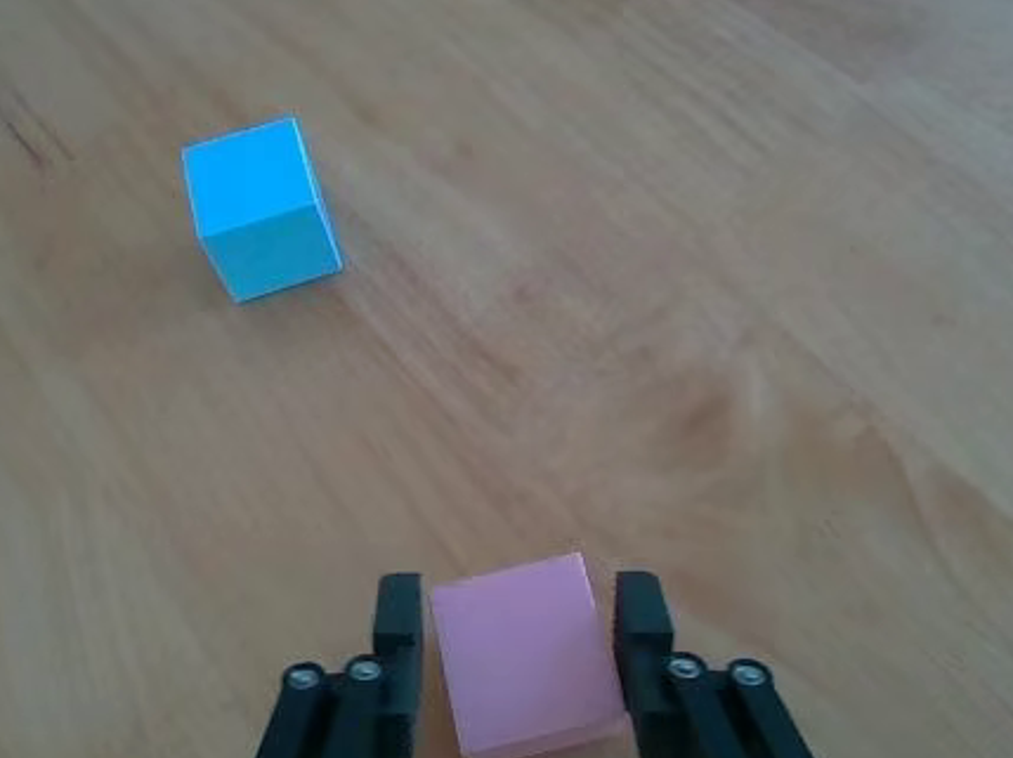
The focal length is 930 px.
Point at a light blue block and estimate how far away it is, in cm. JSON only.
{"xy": [265, 232], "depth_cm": 22.8}
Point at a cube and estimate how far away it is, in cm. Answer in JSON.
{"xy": [532, 681], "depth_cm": 16.8}
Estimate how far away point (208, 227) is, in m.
0.223
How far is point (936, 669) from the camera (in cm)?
18.6
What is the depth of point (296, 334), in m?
0.242
